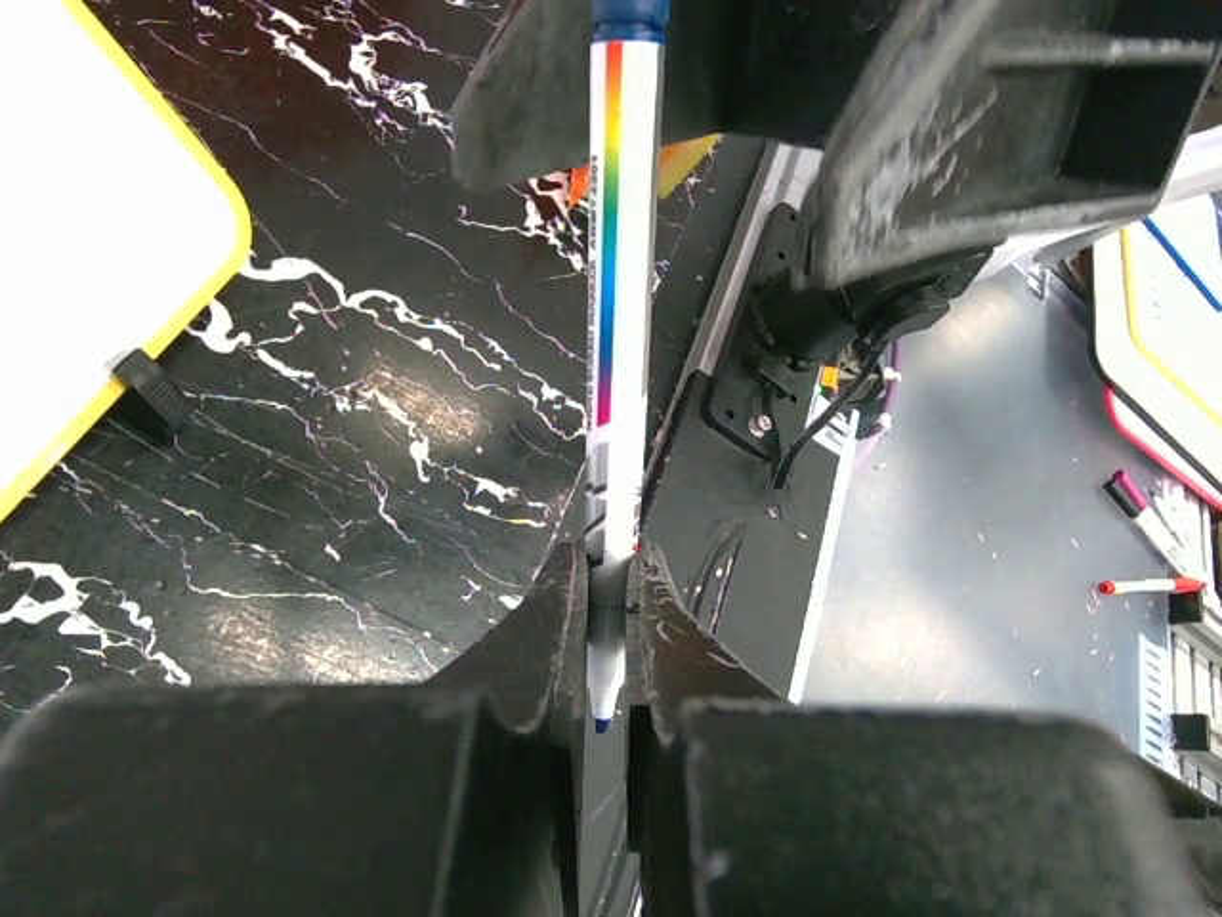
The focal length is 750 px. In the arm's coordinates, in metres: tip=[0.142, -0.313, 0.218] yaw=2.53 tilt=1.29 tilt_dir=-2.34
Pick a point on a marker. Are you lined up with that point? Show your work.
Marker: at (613, 354)
Where the gripper would land if it went straight down: (373, 666)
Gap right in the picture ≈ -0.018 m, after correcting for the viewing angle (in raw pixels, the point is right of the landing spot)
Gap up in the picture ≈ 0.024 m
Picture right, in the arm's axes = (cos(yaw), sin(yaw)) = (cos(2.53), sin(2.53)) = (-0.819, 0.574)
Picture up, in the arm's axes = (-sin(yaw), cos(yaw)) = (-0.574, -0.819)
Move = gap right × picture right + gap up × picture up = -0.018 × (-0.819, 0.574) + 0.024 × (-0.574, -0.819) = (0.001, -0.030) m
Target = tip + move = (0.142, -0.313) + (0.001, -0.030) = (0.143, -0.343) m
Distance to move = √(0.001² + (-0.030)²) = 0.030 m
Lined up (within 0.02 m)? 0.030 ≥ 0.02, so no
